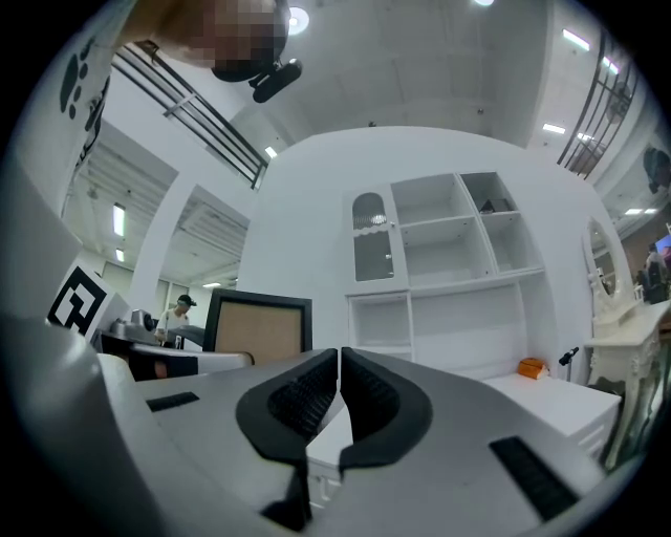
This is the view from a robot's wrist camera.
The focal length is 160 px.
If I'm looking through this camera, how far away is the point at <352, 269>? Roughly is fine.

795 millimeters

What's the range from the camera to the point at <283, 321>? Roughly is fine.

165 millimeters

Work out how far the point at <326, 127> is from the camera's viewpoint. Roughly is fine.

1945 millimeters

